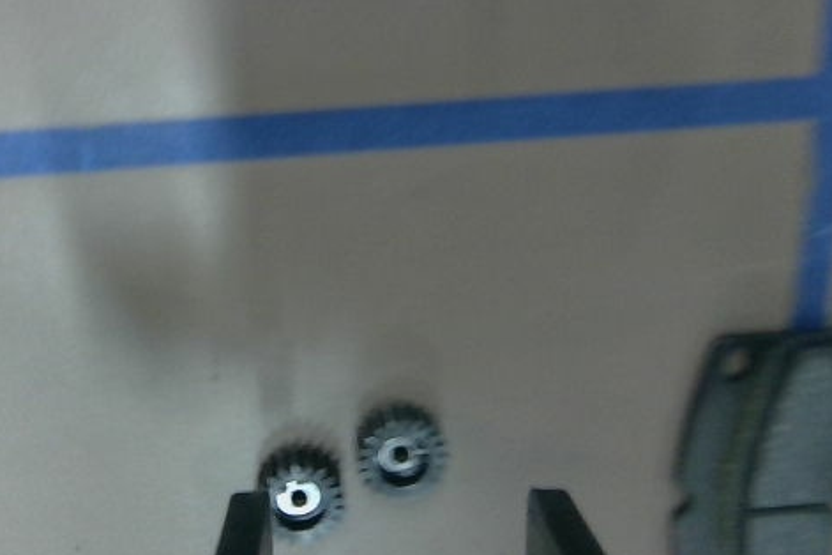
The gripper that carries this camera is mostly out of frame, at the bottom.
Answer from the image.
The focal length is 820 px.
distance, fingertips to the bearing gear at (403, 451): 2.2 in
